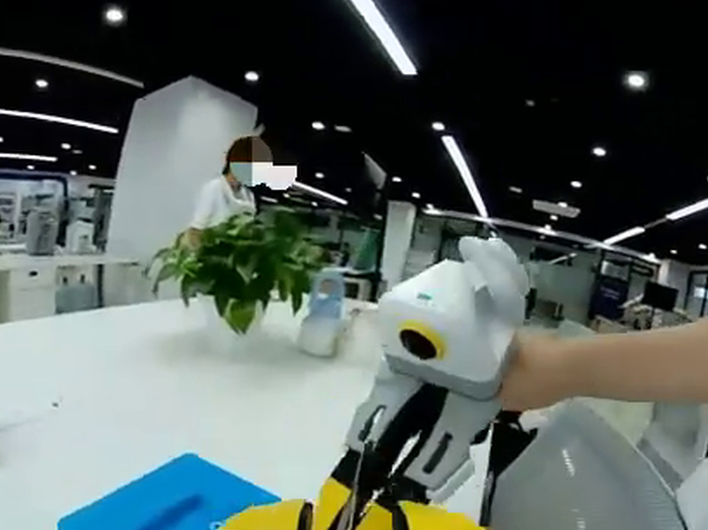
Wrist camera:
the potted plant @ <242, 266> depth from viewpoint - 69 centimeters.
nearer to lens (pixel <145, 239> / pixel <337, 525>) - Pixel <337, 525>.
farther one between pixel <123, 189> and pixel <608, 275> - Pixel <608, 275>.
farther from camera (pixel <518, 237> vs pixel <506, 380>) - Pixel <518, 237>.
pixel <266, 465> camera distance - 38 centimeters.
